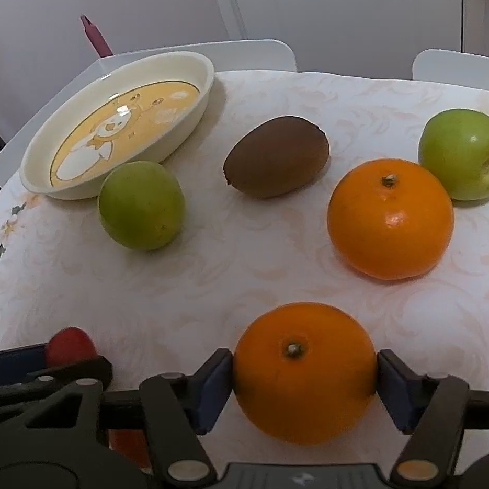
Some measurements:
- Suppose two grippers wait at opposite side edges of the image. Which one, left or right, has the shorter reach to the oranges?
- right
- Which side of the oranges is the midpoint between the oranges and the kiwi, right or left?
- left
